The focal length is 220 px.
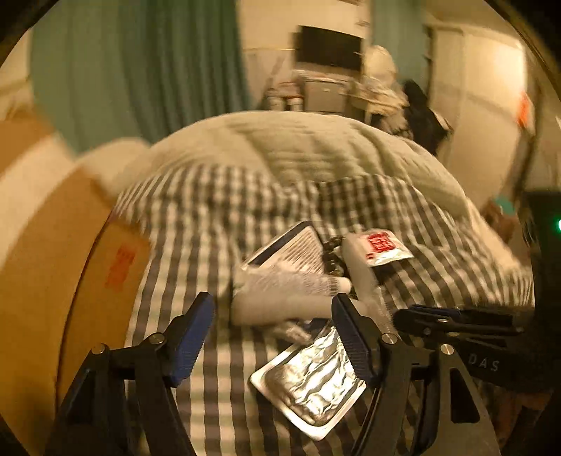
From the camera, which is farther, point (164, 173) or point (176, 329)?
point (164, 173)

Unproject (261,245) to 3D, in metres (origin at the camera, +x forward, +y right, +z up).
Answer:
(0.229, -0.013, -0.007)

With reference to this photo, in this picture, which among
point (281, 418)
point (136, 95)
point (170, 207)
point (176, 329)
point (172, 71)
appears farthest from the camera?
point (172, 71)

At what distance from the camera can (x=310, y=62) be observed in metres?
1.58

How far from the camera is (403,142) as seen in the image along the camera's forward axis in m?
0.33

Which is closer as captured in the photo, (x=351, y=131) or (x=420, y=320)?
(x=420, y=320)

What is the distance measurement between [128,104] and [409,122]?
6.760ft

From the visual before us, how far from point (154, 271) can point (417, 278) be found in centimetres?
24.9

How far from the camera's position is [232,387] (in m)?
0.12

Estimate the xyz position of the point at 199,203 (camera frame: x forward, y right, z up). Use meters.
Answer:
(0.229, -0.083, 0.040)

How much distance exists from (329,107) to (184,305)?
2030mm

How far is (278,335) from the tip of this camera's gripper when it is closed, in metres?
0.04

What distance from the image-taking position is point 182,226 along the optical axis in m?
0.21

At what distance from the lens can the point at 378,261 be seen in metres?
0.19

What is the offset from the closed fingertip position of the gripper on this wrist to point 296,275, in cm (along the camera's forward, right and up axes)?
(3.7, 1.9, 0.6)

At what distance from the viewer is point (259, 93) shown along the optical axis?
178.5cm

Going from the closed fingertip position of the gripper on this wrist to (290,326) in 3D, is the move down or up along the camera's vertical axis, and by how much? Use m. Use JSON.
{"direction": "down", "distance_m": 0.030}

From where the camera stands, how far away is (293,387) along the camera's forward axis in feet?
0.40

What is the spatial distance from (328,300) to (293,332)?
0.119 ft

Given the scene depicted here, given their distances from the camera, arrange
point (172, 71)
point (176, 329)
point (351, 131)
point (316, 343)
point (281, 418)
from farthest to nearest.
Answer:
point (172, 71)
point (351, 131)
point (316, 343)
point (281, 418)
point (176, 329)

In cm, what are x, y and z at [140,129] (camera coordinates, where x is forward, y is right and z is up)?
(127.9, -103.9, 85.6)

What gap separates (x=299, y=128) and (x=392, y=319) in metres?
0.29

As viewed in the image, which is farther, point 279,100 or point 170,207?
point 279,100

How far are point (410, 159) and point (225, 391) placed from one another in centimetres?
38.9

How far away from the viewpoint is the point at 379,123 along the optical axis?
5.069 ft

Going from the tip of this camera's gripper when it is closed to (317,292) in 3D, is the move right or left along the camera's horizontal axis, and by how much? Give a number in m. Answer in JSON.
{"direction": "right", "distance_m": 0.034}

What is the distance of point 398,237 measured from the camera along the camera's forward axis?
0.23 m
